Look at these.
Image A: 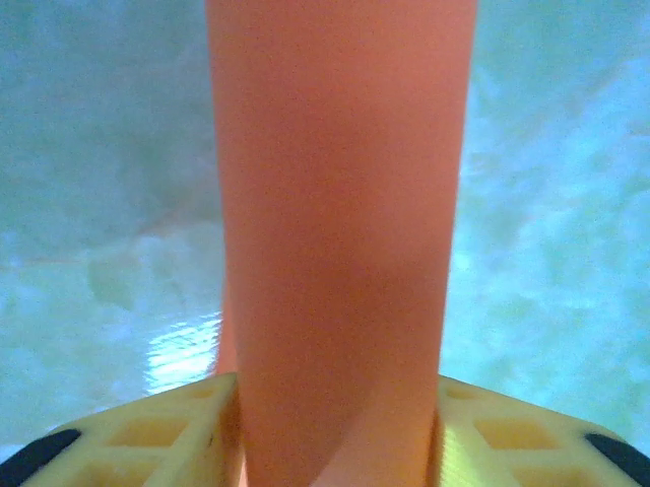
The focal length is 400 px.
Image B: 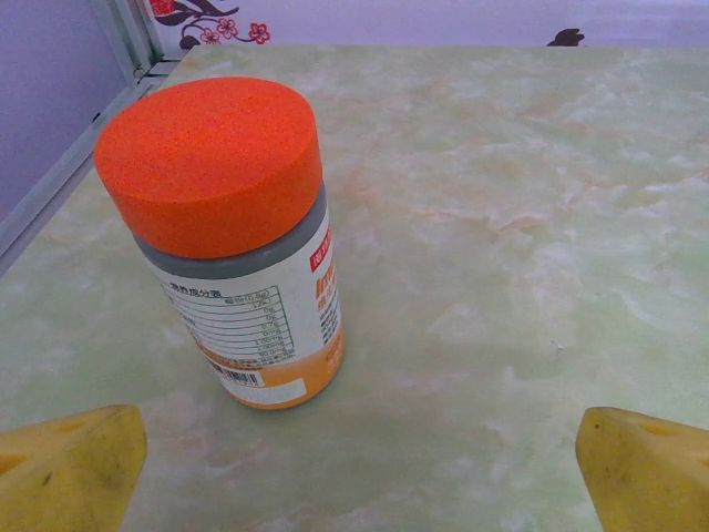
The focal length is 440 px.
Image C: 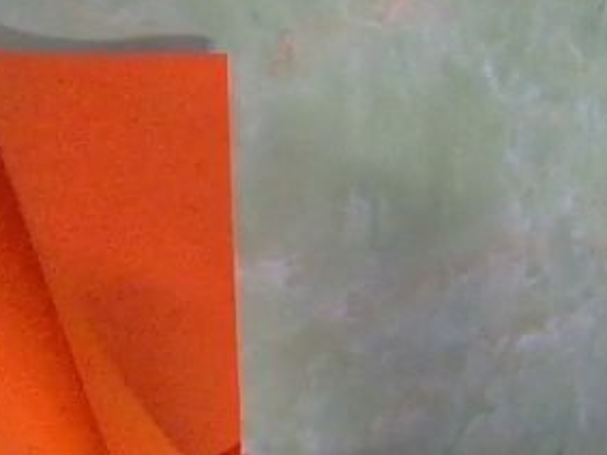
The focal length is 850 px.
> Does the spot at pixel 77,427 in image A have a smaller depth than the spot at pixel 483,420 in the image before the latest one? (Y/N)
Y
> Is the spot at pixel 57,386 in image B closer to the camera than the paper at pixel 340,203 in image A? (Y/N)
N
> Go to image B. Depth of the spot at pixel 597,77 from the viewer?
about 12.9 in
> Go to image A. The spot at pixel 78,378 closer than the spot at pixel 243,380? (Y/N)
N
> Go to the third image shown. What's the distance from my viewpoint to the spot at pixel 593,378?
about 15.7 in
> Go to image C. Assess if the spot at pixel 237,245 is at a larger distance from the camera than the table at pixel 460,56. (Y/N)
N
